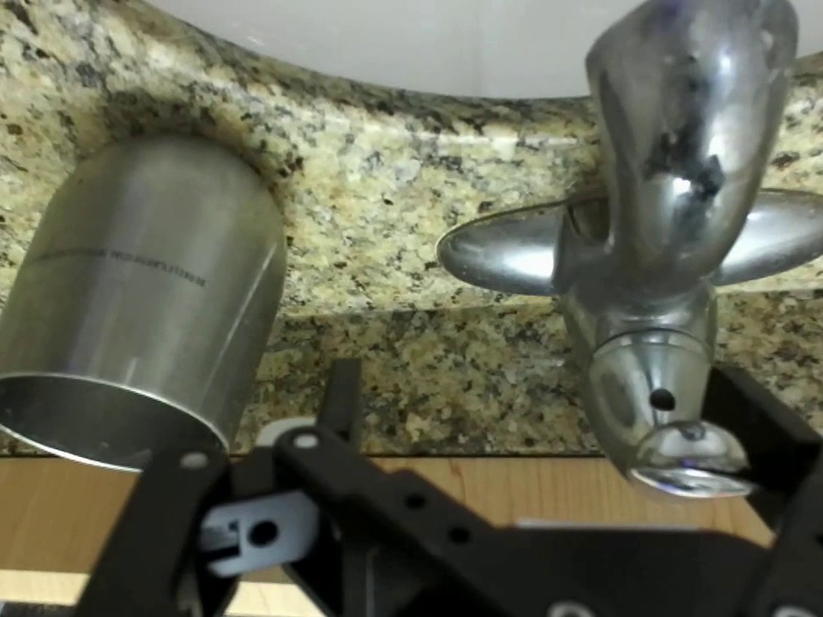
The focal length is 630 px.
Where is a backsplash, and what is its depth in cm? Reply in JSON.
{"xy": [454, 378], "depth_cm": 29.3}
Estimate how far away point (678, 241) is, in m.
0.147
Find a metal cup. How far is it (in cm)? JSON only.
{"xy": [139, 292], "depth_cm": 18.5}
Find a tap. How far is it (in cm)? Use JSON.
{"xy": [687, 164], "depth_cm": 13.3}
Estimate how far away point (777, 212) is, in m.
0.226
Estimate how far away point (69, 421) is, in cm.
22.9
